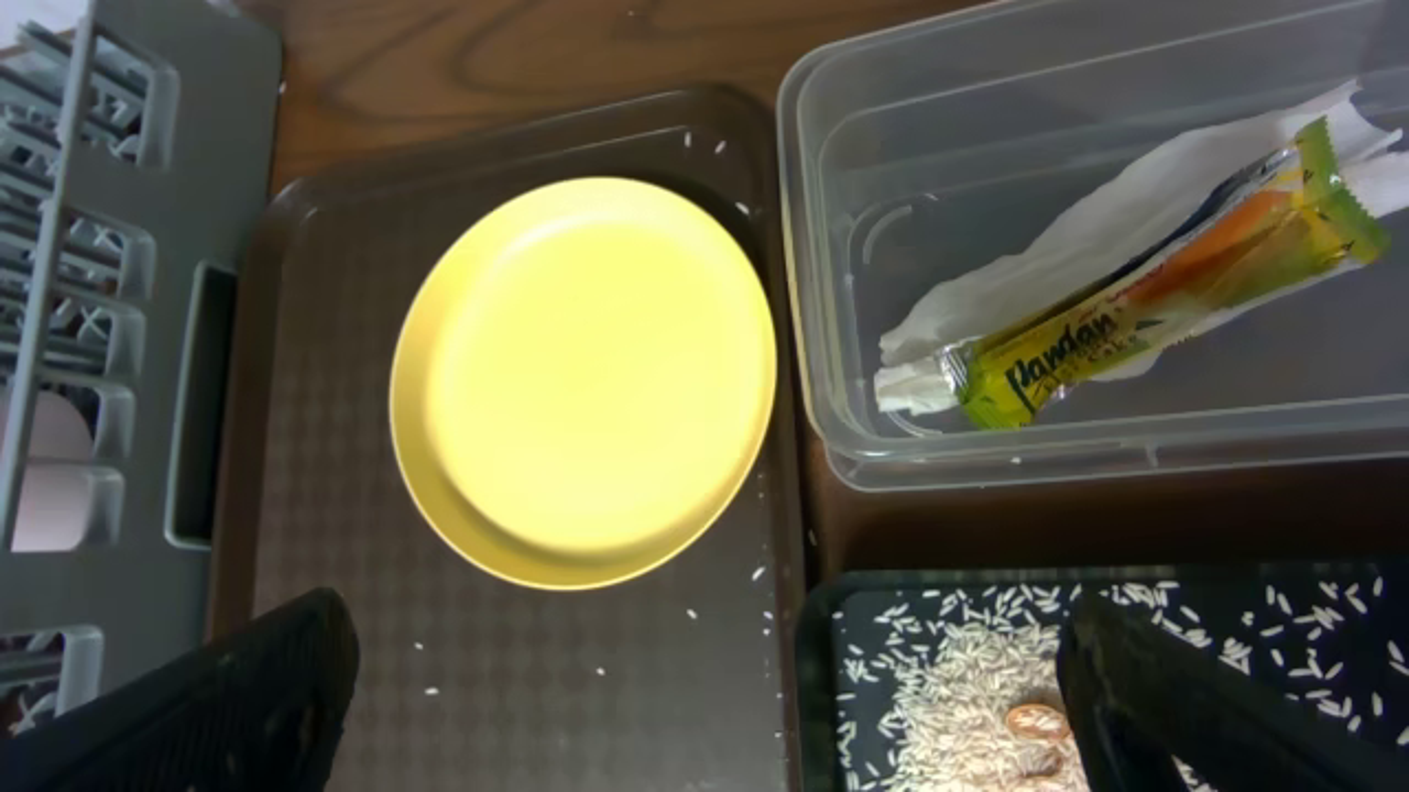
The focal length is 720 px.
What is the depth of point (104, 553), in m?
0.321
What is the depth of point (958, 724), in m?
0.261
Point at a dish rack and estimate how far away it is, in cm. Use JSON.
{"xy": [139, 95], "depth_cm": 36.4}
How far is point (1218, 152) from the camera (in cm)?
25.0
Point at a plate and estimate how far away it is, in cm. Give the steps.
Position in the image: (584, 366)
Opposite edges: (488, 571), (676, 197)
Apparent size = √((676 - 488)² + (571 - 197)²) = 419 px
Physical size ≈ 18.5 cm
Distance = focal length × physical size / apparent size = 720 × 18.5 / 419 = 31.8 cm
